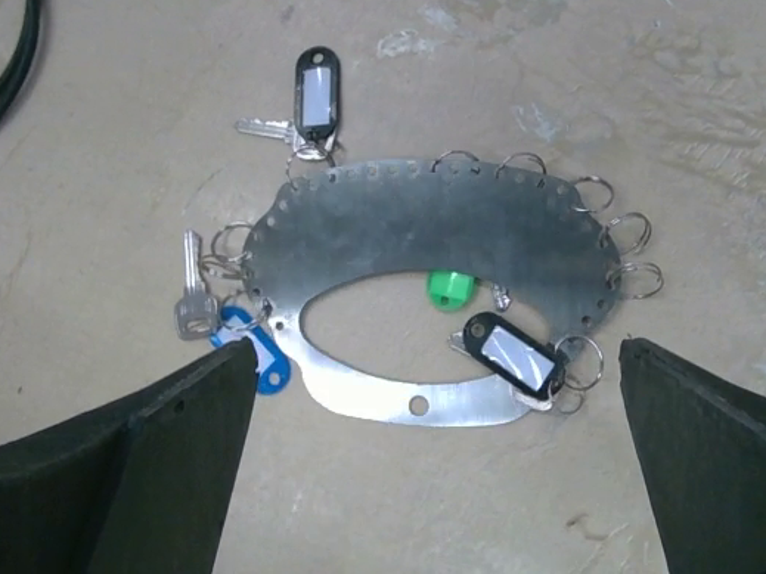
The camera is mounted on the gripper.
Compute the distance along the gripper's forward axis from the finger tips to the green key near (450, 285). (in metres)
Around 0.097 metres.

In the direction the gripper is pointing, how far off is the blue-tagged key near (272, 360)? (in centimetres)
Around 7.8 centimetres.

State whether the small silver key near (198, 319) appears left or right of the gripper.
Left.

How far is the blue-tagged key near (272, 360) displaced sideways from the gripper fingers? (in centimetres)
Left: 8.0 centimetres.

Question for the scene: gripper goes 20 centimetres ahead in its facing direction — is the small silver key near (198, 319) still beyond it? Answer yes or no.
No.

